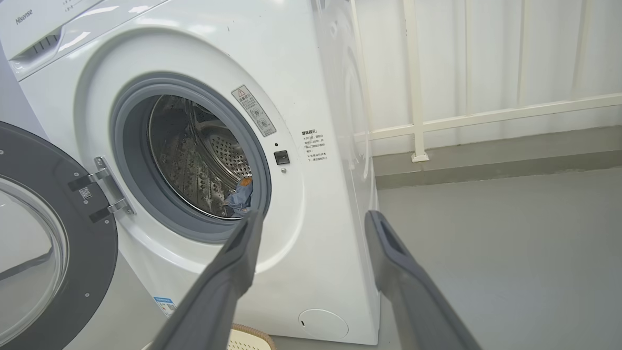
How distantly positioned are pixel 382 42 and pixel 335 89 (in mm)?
774

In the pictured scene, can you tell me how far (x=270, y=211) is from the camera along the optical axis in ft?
1.492

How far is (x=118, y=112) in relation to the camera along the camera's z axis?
44.1 centimetres

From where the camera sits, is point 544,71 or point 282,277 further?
point 544,71

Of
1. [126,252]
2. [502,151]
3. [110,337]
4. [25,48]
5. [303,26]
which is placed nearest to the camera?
[303,26]

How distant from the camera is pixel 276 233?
472mm

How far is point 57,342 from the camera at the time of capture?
42.9 centimetres

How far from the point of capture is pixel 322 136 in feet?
1.152

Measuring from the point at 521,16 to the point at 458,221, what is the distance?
74.8 cm

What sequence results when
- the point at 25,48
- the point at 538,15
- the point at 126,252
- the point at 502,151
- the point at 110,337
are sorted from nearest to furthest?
the point at 25,48 < the point at 126,252 < the point at 110,337 < the point at 538,15 < the point at 502,151

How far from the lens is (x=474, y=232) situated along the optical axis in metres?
0.784

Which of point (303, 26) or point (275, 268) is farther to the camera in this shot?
point (275, 268)

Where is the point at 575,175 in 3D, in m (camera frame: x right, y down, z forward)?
(0.966, 0.001, 0.917)

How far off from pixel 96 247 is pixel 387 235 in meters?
0.610

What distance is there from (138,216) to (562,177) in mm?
1349

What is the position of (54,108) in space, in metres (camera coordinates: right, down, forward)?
(-0.472, -0.124, 0.447)

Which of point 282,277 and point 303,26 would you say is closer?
point 303,26

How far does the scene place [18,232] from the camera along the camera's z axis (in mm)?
387

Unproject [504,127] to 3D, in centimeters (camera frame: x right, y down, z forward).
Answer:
(82.6, -20.4, 109.7)

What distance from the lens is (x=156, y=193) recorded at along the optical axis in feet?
1.797

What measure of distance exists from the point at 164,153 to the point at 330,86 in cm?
46.4

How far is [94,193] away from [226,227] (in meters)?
0.264

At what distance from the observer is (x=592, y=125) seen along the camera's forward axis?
1023 mm
